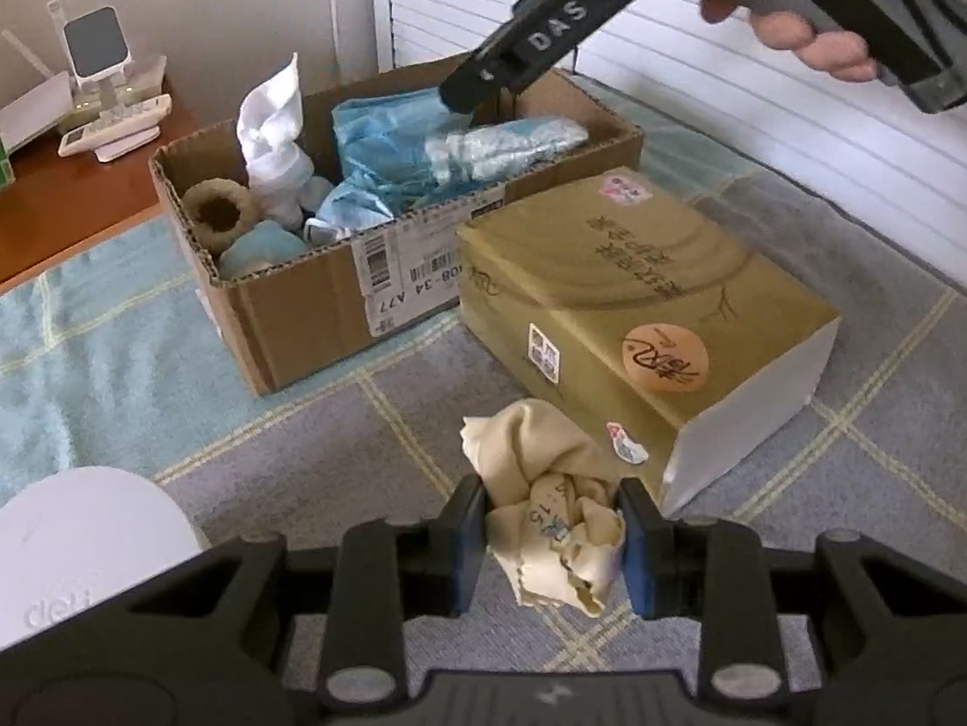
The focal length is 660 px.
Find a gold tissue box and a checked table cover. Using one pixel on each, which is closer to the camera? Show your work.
Gold tissue box: pixel (650, 308), depth ≈ 23.3 cm
Checked table cover: pixel (122, 317), depth ≈ 30.5 cm
Comparison: 23.3 < 30.5
Closer: gold tissue box
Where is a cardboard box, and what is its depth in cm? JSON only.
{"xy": [351, 273], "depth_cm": 26.0}
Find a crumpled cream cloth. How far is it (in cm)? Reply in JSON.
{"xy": [553, 502], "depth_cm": 13.9}
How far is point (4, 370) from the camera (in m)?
0.271
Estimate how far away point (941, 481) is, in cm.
24.9
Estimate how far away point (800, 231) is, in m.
0.366
